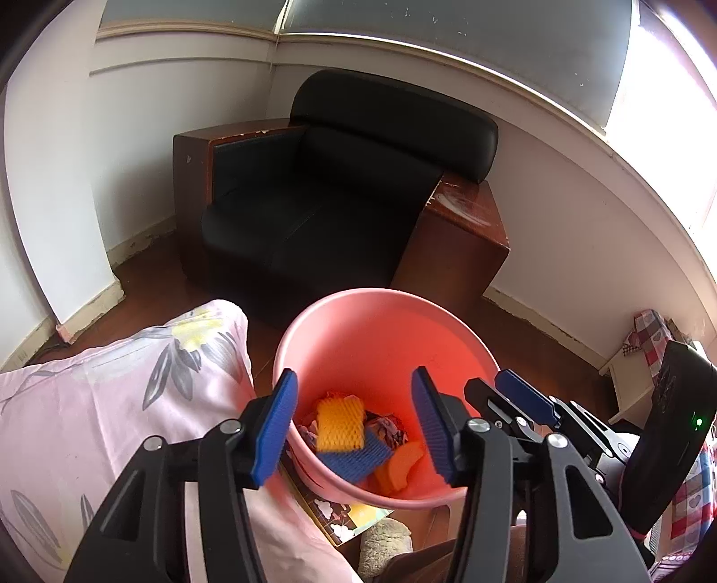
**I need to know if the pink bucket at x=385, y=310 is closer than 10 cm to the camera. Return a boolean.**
False

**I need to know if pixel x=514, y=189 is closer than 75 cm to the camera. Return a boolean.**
False

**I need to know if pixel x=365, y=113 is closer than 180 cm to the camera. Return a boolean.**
True

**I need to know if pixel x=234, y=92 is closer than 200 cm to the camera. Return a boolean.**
True

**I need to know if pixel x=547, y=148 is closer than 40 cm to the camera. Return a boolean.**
False

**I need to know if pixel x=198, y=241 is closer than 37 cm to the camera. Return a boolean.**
False

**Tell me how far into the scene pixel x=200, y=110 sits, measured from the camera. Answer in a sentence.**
I'd estimate 84.1 cm.

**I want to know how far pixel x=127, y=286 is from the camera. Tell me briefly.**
About 79.0 cm from the camera.

